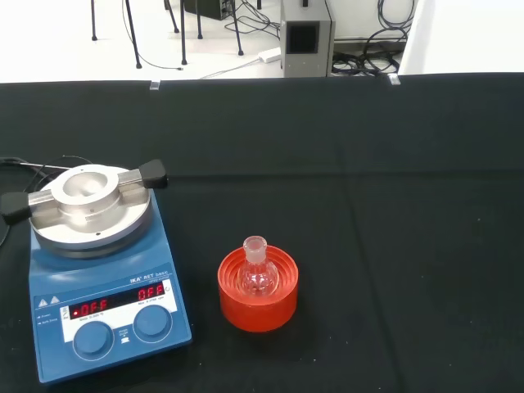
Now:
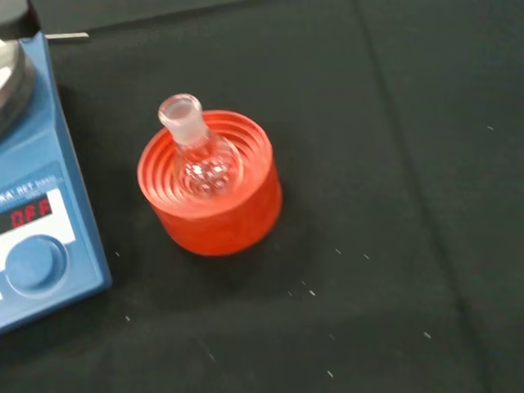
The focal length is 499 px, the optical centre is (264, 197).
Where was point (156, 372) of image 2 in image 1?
out of view
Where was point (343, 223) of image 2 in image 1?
[333, 322]
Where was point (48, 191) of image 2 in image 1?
[163, 280]
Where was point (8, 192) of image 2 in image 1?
[138, 278]
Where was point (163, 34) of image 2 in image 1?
[219, 187]
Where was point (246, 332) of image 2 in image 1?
[274, 379]
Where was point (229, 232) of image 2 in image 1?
[268, 317]
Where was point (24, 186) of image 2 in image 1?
[149, 275]
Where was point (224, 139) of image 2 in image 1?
[271, 263]
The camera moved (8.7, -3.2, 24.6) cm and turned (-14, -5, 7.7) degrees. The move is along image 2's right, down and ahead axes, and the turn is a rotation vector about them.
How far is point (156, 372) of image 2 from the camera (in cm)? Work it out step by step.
In image 1: out of view, so can't triangulate
Estimated depth ≈ 31.3 cm
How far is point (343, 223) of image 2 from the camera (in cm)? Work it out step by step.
In image 1: (333, 322)
Lens distortion: small
With the camera's turn undone = (333, 322) rotated by (14, 5, -7.7) degrees = (383, 186)
Parallax in x = 383 − 343 = 40 px
Pixels from centre = 383 − 264 = 119 px
Depth = (focal length × move right − pixels from centre × move ahead) / parallax = (499 × 8.7 − 119 × 24.6) / 40 = (4341.3 − 2927.4) / 40 = 1413.9 / 40 = 35.3 cm
